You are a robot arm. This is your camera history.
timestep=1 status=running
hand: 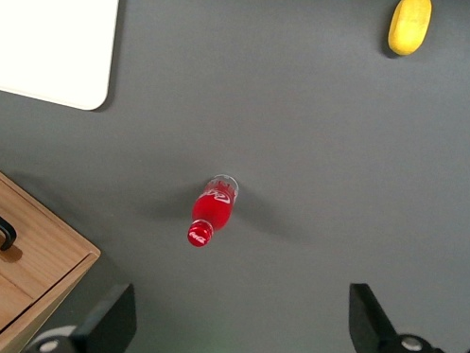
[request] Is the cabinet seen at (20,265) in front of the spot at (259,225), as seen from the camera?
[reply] Yes
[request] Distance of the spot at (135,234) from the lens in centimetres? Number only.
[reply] 66.3
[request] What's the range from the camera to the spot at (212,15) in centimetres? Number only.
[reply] 55.0
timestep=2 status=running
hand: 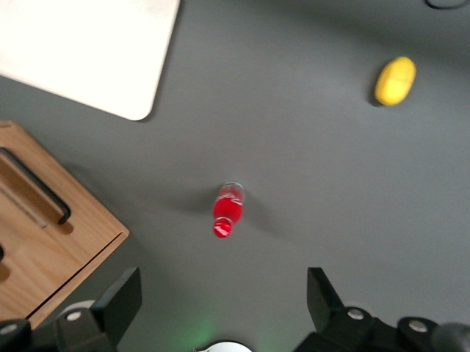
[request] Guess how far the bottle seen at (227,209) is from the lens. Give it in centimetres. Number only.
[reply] 48.3
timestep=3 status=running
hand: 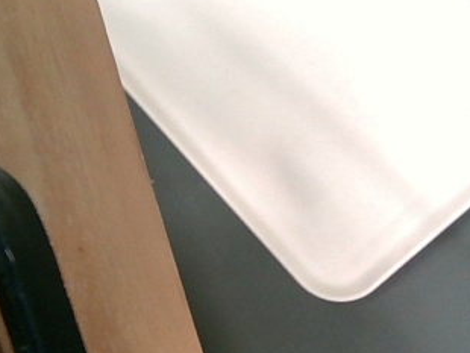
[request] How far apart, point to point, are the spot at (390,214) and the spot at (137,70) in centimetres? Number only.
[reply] 19.5
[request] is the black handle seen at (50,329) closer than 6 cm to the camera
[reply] No
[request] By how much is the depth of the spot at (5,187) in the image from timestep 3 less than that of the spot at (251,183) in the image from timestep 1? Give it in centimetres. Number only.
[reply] 49.5
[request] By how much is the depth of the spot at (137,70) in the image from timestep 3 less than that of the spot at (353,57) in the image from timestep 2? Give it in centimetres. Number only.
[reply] 12.6
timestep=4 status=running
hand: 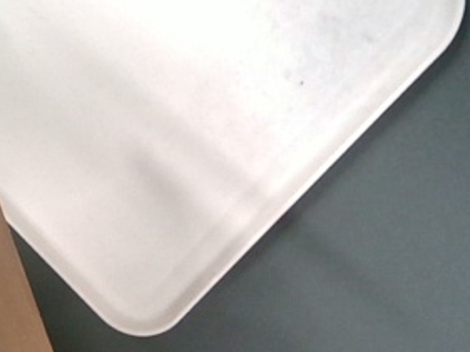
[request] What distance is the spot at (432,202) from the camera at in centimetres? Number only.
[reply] 34.4
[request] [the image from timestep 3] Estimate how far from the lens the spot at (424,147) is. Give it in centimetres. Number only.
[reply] 33.8
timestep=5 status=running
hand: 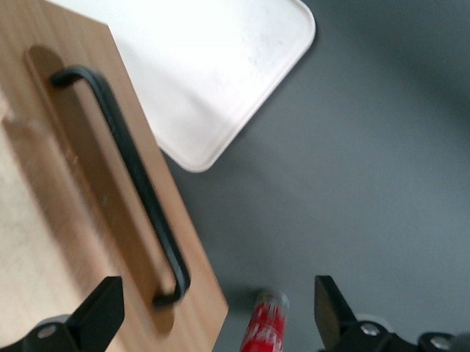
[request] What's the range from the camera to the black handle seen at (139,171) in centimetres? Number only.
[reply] 20.1
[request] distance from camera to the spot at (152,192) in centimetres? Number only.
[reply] 20.4
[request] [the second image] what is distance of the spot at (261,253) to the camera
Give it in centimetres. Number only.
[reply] 64.9
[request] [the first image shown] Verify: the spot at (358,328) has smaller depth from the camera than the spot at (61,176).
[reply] Yes
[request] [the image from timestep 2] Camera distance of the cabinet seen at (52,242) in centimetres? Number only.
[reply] 46.3
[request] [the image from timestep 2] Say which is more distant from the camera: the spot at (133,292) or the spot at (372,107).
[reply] spot at (372,107)
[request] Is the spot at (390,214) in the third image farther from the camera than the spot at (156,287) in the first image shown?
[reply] No
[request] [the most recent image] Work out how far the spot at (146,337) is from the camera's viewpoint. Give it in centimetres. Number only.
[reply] 19.9
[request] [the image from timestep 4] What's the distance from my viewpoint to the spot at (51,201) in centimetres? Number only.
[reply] 38.8
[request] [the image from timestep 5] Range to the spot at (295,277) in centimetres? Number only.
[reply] 49.2
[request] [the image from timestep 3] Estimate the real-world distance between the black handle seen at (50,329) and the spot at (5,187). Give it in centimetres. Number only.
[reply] 2.9
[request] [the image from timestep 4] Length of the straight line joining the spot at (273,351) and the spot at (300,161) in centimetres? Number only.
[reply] 11.1
